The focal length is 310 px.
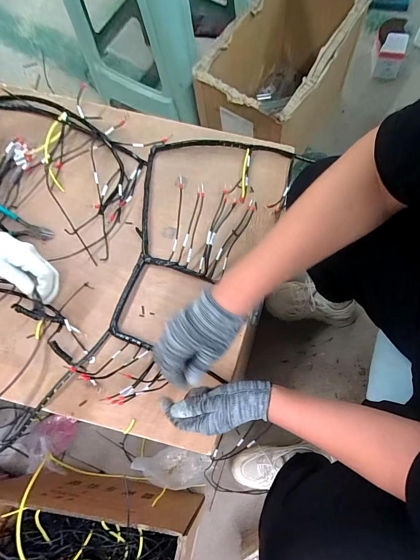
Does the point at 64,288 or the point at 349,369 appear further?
the point at 349,369

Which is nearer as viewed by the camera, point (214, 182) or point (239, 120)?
point (214, 182)

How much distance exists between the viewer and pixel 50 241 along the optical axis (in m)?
0.65

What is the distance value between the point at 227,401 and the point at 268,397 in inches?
2.05

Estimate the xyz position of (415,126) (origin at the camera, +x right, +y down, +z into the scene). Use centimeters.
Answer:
(19.8, -13.8, 30.3)

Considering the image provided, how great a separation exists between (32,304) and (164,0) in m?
0.81

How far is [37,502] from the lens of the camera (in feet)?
1.73

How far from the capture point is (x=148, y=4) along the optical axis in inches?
36.80

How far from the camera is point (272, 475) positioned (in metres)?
0.58

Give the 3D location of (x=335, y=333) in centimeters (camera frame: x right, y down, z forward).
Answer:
(34.7, 15.4, 78.4)

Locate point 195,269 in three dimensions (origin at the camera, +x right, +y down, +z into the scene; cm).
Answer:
(-1.7, -0.5, 58.1)

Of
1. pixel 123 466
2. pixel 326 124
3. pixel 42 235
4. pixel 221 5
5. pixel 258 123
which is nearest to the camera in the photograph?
pixel 42 235

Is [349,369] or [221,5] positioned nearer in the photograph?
[349,369]

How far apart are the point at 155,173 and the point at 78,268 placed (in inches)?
9.15

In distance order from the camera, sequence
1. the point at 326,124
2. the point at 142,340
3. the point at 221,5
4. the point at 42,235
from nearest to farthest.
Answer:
the point at 142,340
the point at 42,235
the point at 326,124
the point at 221,5

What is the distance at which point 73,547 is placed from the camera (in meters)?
0.55

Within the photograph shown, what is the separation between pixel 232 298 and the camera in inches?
13.68

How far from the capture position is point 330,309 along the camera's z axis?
0.72 metres

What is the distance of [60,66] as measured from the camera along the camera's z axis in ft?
4.38

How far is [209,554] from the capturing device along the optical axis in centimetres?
59.6

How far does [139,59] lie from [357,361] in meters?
1.22

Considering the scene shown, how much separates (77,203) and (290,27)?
2.770 ft

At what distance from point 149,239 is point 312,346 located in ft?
1.57
